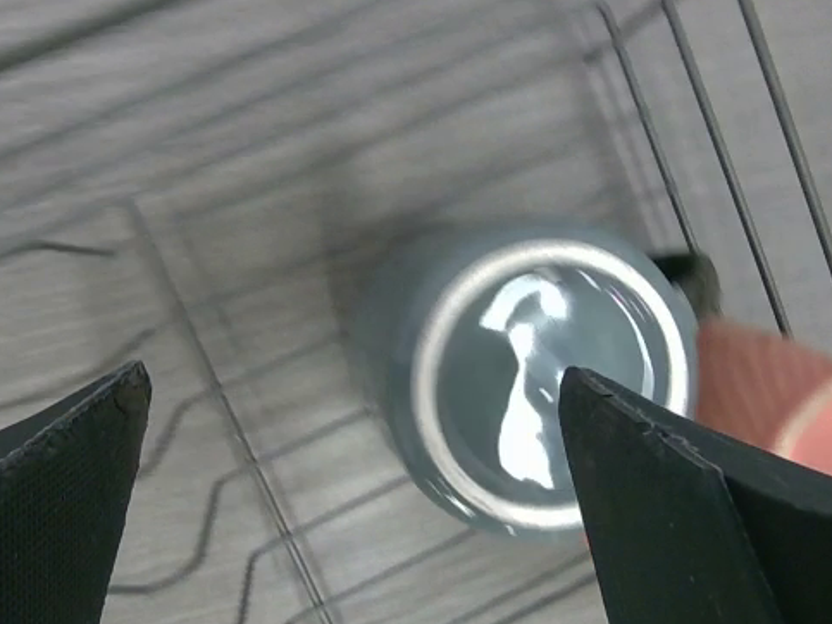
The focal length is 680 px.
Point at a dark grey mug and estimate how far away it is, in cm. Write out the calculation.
Position in the image: (469, 328)
Endpoints: (481, 526), (557, 222)
Apparent size = sqrt((557 - 481)**2 + (526 - 222)**2) = 313 px
Physical size ~ 7.7 cm
Depth = focal length * physical size / apparent size = 680 * 7.7 / 313 = 16.7 cm
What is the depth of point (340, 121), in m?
0.266
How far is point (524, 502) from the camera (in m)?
0.168
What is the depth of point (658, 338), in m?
0.169
